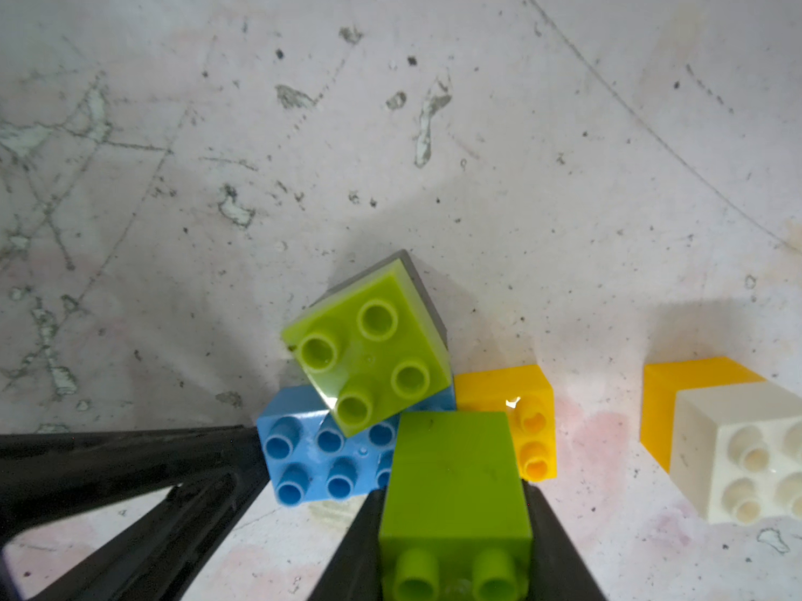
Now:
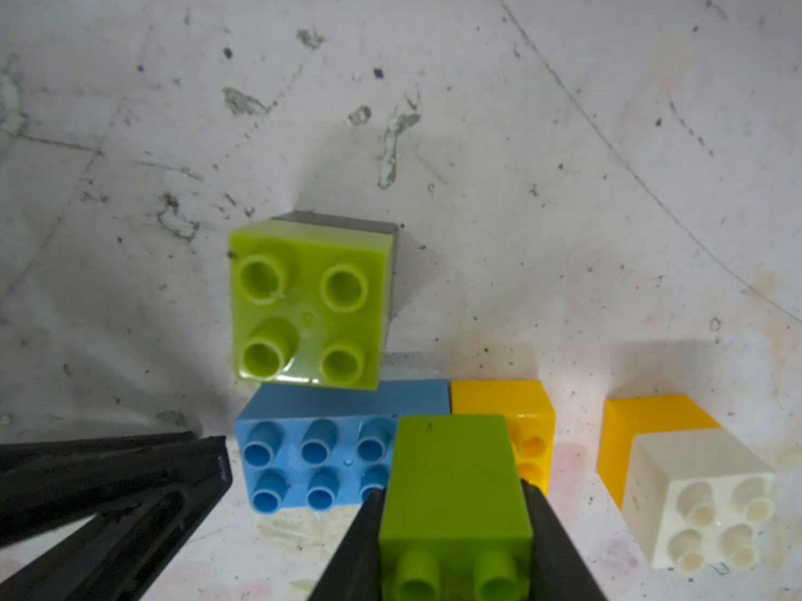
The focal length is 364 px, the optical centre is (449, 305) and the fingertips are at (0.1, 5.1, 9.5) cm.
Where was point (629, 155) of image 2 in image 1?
[650, 118]
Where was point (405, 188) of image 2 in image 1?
[439, 165]
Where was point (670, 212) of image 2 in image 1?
[694, 171]
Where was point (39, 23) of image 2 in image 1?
[123, 43]
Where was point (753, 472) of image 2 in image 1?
out of view
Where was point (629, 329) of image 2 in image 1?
[663, 290]
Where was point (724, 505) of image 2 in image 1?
[777, 450]
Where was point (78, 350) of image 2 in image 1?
[148, 336]
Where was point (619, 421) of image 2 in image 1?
[660, 381]
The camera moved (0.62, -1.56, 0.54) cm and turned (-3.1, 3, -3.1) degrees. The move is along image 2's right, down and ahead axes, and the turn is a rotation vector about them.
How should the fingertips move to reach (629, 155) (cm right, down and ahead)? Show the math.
In image 1: (650, 118)
Lens distortion: small
Corrected for the turn = (650, 118) rotated by (3.1, -3, 3.1) degrees = (641, 109)
Disparity in y = 109 - 155 = -46 px
Pixels from centre = 109 - 305 = -196 px
Depth = (focal length × move down - pixels from centre × move ahead) / disparity = (364 × (-1.56) - (-196) × 0.54) / (-46) = (-567.84 - (-105.84)) / (-46) = -462 / (-46) = 10.0 cm
Right of the camera ≈ 5.0 cm
Down from the camera ≈ -3.8 cm
Offset = (right, down, depth) - fingertips = (5.0, -3.8, 10.0) - (0.1, 5.1, 9.5) = (4.9, -8.9, 0.5) cm
Would the fingertips close on that exact spot? no
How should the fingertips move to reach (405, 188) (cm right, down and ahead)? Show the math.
In image 1: (439, 165)
Lens distortion: small
Corrected for the turn = (439, 165) rotated by (3.1, -3, 3.1) degrees = (428, 141)
Disparity in y = 141 - 188 = -47 px
Pixels from centre = 141 - 305 = -164 px
Depth = (focal length × move down - pixels from centre × move ahead) / disparity = (364 × (-1.56) - (-164) × 0.54) / (-47) = (-567.84 - (-88.56)) / (-47) = -479.28 / (-47) = 10.2 cm
Right of the camera ≈ -1.2 cm
Down from the camera ≈ -3.1 cm
Offset = (right, down, depth) - fingertips = (-1.2, -3.1, 10.2) - (0.1, 5.1, 9.5) = (-1.3, -8.2, 0.7) cm
Would the fingertips close on that exact spot? no
